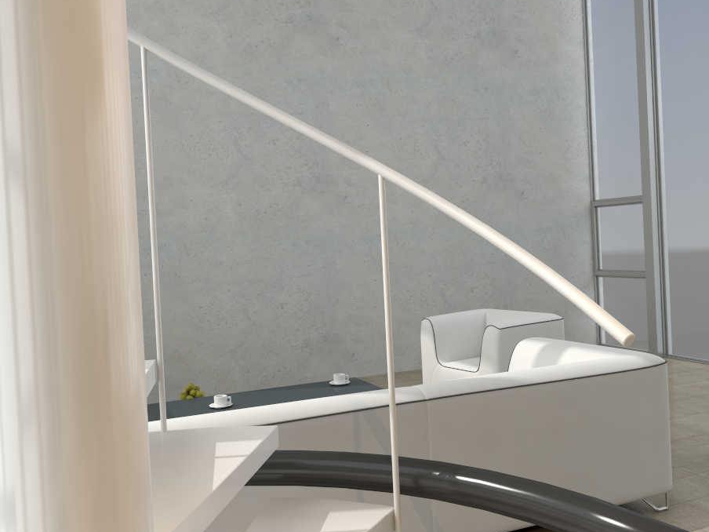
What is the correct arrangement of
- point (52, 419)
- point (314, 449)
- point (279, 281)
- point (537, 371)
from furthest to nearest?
point (279, 281) → point (537, 371) → point (314, 449) → point (52, 419)

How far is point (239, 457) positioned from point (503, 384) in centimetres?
148

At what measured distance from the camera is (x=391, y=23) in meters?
6.78

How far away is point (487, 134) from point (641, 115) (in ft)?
4.94

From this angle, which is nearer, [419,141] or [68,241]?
[68,241]

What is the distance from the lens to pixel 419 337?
694cm

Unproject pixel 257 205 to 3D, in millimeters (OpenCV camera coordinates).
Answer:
(-876, -543, 6260)

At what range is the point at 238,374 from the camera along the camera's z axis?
20.4 feet

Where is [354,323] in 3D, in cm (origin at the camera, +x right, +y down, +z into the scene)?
(0, 55, 666)

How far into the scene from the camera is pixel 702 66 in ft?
21.1

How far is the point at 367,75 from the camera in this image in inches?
263

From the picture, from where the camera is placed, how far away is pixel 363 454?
1.97 metres

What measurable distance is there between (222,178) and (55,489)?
17.8 ft

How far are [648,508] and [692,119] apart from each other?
4.51 m

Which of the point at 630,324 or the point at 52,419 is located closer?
the point at 52,419

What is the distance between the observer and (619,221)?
24.5 feet

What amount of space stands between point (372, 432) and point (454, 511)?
0.49 meters

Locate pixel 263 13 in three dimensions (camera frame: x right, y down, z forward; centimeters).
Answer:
(-82, -229, 625)

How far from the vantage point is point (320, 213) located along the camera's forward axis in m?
6.50

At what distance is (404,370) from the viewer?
6879 mm

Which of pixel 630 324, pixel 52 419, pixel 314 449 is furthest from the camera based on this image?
pixel 630 324

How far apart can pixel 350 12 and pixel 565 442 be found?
4.90 meters

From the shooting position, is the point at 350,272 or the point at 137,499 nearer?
the point at 137,499
